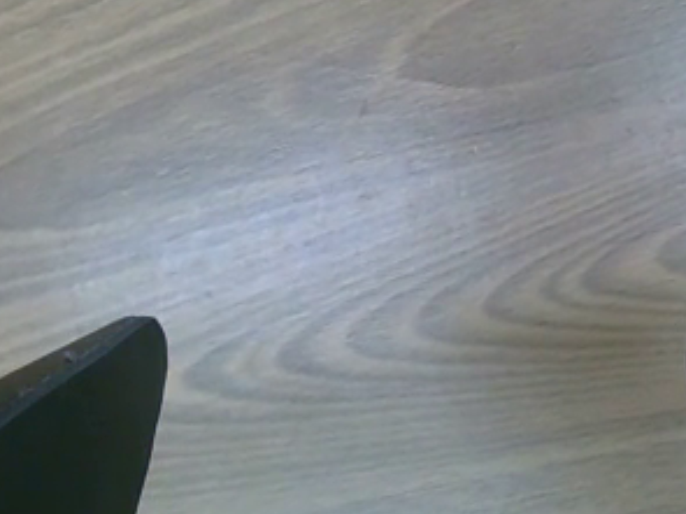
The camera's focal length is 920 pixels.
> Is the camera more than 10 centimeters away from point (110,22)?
yes
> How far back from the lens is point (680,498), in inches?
Somewhere near 9.0 inches.
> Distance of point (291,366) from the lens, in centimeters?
26.2 centimeters from the camera.
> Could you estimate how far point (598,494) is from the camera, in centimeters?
Maybe 23.5 centimeters.
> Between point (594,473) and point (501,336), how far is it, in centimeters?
It's about 4.3 centimeters.
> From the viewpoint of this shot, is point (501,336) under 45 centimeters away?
yes
